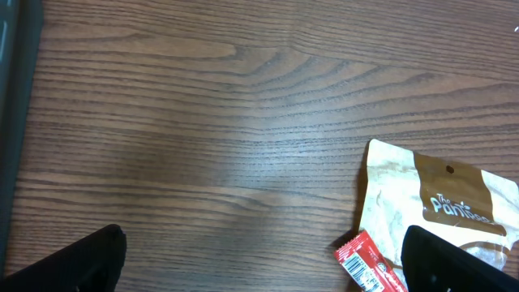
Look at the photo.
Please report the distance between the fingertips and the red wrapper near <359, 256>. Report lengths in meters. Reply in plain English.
Straight-line range from the fingertips to the red wrapper near <359, 256>: 0.152 m.
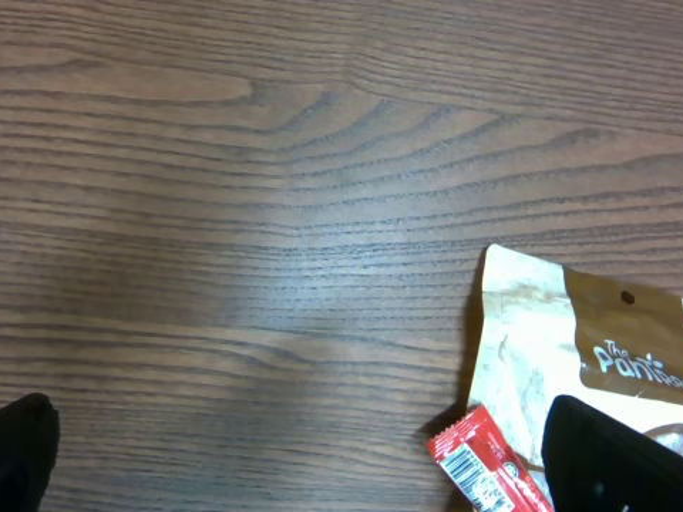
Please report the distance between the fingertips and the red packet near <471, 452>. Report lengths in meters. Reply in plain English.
Straight-line range from the fingertips to the red packet near <471, 452>: 0.153 m.
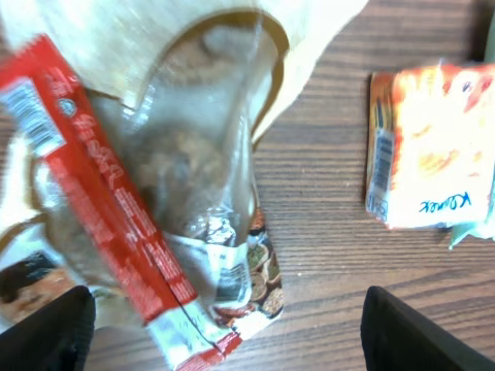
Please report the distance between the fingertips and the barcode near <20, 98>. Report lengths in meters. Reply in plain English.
Straight-line range from the fingertips to the barcode near <20, 98>: 0.117 m.
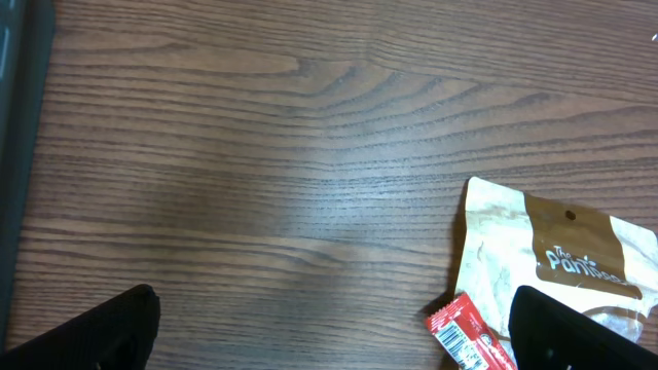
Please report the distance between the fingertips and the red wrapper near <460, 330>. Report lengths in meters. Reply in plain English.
Straight-line range from the fingertips to the red wrapper near <460, 330>: 0.154 m.
